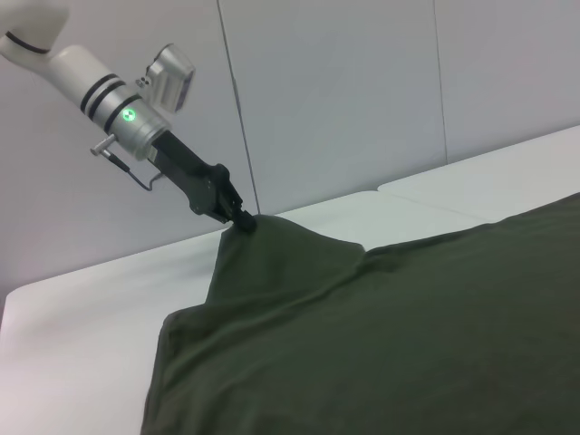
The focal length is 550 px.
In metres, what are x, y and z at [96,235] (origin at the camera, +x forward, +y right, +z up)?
(0.834, -0.299, -0.024)

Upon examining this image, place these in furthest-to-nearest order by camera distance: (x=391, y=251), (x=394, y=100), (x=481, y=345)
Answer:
(x=394, y=100) → (x=391, y=251) → (x=481, y=345)

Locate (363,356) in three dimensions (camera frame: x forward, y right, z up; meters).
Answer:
(0.445, 0.056, -0.111)

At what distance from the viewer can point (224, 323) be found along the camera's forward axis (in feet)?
1.775

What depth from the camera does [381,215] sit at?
816mm

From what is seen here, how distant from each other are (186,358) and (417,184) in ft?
1.895

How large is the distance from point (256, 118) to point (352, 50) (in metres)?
0.202

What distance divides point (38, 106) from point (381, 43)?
550mm

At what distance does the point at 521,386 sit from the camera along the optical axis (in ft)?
1.227

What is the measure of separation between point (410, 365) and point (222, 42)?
0.598 meters

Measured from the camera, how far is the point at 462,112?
103.7cm

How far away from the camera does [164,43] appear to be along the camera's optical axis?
0.808 m

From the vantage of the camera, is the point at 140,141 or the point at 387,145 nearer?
the point at 140,141

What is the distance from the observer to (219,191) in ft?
2.230

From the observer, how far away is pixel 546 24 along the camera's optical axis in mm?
1061

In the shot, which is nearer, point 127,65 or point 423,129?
point 127,65

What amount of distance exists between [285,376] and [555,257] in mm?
308

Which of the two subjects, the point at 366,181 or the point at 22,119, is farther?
the point at 366,181

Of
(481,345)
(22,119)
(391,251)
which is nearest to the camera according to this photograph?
(481,345)

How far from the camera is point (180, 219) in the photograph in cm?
87.5

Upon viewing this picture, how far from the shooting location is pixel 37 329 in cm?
64.1

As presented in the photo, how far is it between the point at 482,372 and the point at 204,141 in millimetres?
588

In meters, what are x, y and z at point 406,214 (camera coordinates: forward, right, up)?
(0.799, 0.162, 0.008)
